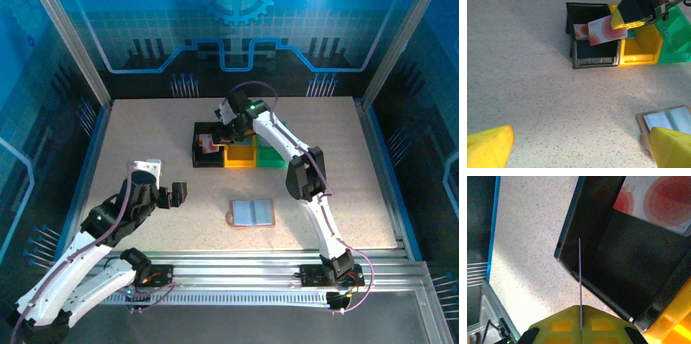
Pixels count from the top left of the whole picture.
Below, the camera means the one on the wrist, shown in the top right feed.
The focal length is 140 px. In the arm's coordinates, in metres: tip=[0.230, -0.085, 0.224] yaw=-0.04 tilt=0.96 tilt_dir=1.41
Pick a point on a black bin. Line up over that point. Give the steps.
Black bin: at (594, 62)
Where the gripper would land: (564, 146)
Error right in the image ≈ 0.065 m
Error up in the image ≈ 0.195 m
Image right, in the arm's axes = (cos(yaw), sin(yaw)) = (cos(-0.04), sin(-0.04)) = (0.999, -0.040)
Image up, in the arm's axes = (-sin(yaw), cos(yaw)) = (0.040, 0.999)
Move = error right · image right + error up · image up = 0.065 · (0.999, -0.040) + 0.195 · (0.040, 0.999) = (0.073, 0.192) m
Goal = tip + move = (0.230, -0.085) + (0.073, 0.192) = (0.303, 0.107) m
Length of the move = √(0.073² + 0.192²) = 0.205 m
Lined up before the move (within 0.02 m)? 0.205 ≥ 0.02, so no
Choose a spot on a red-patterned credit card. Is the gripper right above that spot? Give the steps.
Red-patterned credit card: at (607, 31)
Where the gripper would land: (564, 146)
Error right in the image ≈ 0.074 m
Error up in the image ≈ 0.224 m
Image right, in the arm's axes = (cos(yaw), sin(yaw)) = (cos(-0.04), sin(-0.04)) = (0.999, -0.040)
Image up, in the arm's axes = (-sin(yaw), cos(yaw)) = (0.040, 0.999)
Move = error right · image right + error up · image up = 0.074 · (0.999, -0.040) + 0.224 · (0.040, 0.999) = (0.083, 0.221) m
Goal = tip + move = (0.230, -0.085) + (0.083, 0.221) = (0.313, 0.136) m
Length of the move = √(0.083² + 0.221²) = 0.236 m
Lined up (within 0.02 m)? 0.236 ≥ 0.02, so no
